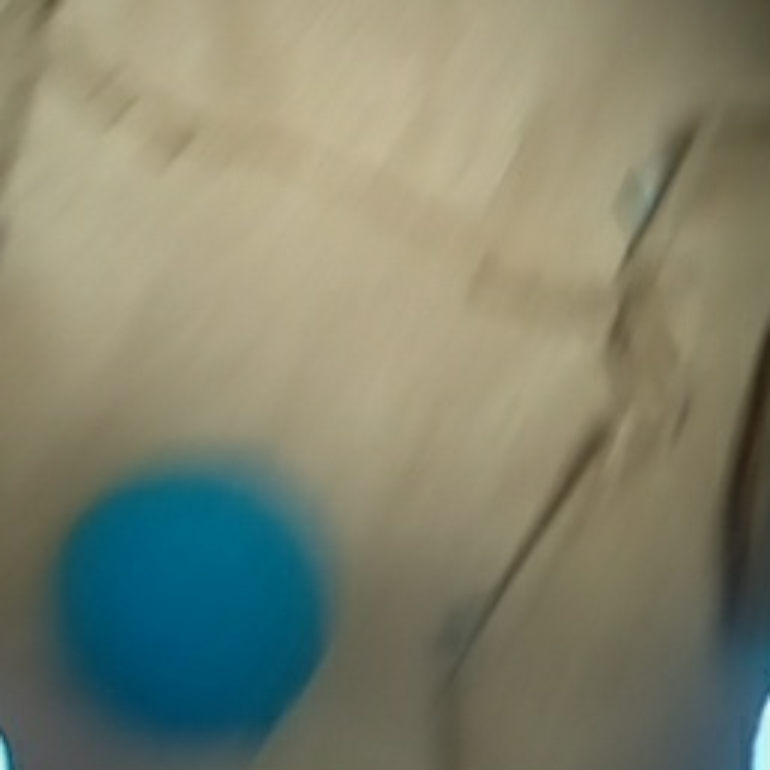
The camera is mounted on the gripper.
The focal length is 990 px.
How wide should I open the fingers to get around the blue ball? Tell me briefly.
Around 0.044m across.
